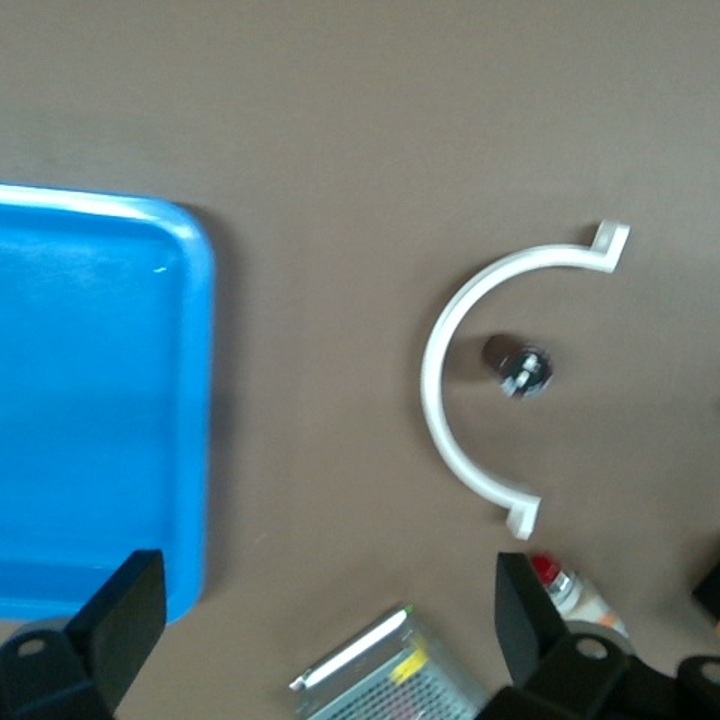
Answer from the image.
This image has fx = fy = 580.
Would moving right or moving left take the gripper toward the white curved clip located at 603,255?
Options: left | right
Answer: right
In this image, which way should the gripper move vertically to get closer to the white curved clip located at 603,255? Answer up or down.
Options: up | down
Answer: up
To reach the blue tray located at 47,314, which way would the white curved clip located at 603,255 need to slide across the image, right or left?
Options: right | left
Answer: left
